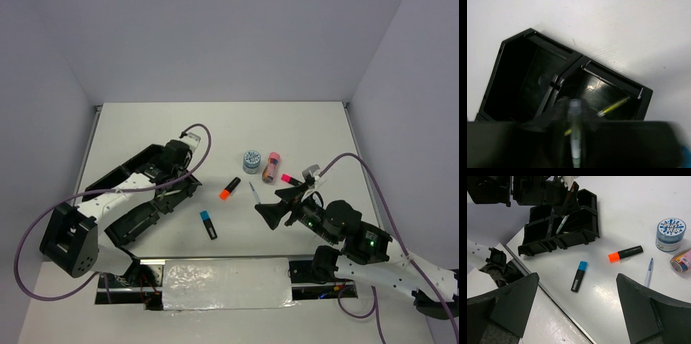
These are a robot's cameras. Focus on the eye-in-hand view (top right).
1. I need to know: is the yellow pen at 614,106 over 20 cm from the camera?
yes
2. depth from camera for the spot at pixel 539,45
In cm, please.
about 23.9 cm
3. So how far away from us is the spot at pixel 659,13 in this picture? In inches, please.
about 8.3 in
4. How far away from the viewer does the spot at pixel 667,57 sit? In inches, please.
about 8.3 in
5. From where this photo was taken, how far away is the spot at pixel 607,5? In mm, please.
about 237 mm
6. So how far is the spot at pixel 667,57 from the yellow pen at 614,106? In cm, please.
about 11.4 cm
